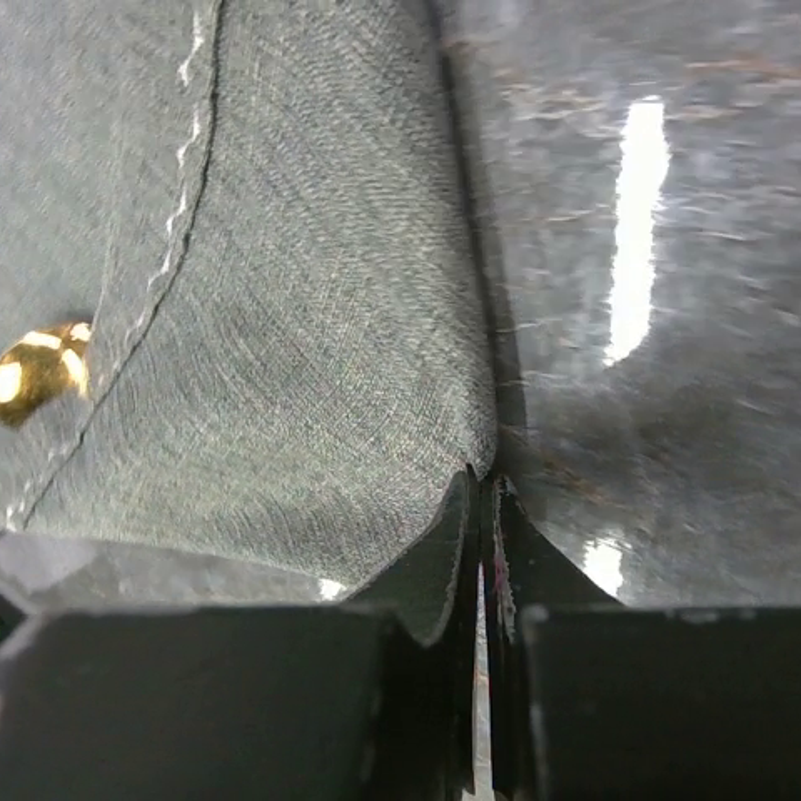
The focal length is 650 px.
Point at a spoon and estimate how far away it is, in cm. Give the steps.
Position in the image: (34, 371)
Opposite edges: (25, 335), (52, 400)
Apparent size = √((52 - 25)² + (400 - 335)²) = 70 px
Physical size ≈ 2.4 cm
Distance = focal length × physical size / apparent size = 650 × 2.4 / 70 = 22.3 cm
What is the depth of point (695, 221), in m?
0.10
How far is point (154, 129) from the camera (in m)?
0.17
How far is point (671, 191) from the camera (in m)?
0.10
